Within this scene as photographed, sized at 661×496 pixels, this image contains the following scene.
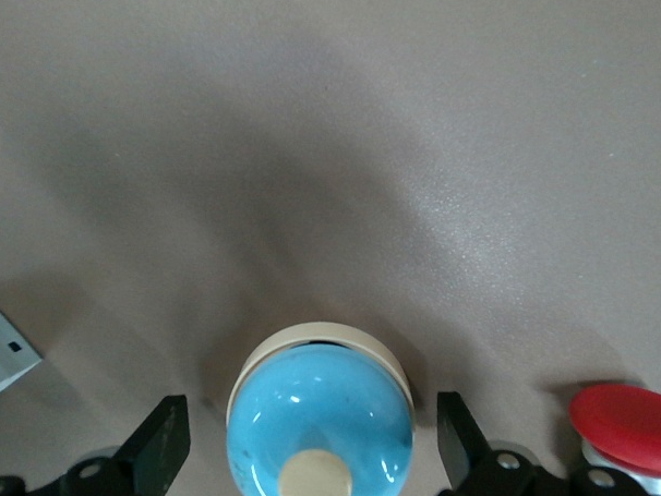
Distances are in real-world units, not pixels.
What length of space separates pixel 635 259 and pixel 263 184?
127mm

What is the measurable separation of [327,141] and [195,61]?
1.91 inches

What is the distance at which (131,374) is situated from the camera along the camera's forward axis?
0.15m

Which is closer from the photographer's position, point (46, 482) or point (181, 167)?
point (181, 167)

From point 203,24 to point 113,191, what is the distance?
0.06 meters

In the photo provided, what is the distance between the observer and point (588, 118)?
13.2 cm

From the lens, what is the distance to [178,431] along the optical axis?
0.14 meters

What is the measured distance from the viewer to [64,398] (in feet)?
0.51

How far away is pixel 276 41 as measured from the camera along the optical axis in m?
0.13

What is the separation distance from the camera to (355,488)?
0.377ft

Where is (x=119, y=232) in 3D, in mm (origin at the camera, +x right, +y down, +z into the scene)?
(-71, -5, 143)

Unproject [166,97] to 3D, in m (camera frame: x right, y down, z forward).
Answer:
(-0.052, -0.048, 0.136)

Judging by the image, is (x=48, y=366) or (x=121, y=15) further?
(x=48, y=366)

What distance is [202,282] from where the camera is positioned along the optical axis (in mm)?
145

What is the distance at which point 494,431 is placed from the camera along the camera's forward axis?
0.15 metres

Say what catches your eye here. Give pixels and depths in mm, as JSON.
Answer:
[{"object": "red-capped button", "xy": [633, 420], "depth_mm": 126}]

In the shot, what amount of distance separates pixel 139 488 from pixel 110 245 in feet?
0.25

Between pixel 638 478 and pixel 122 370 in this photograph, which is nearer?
pixel 638 478
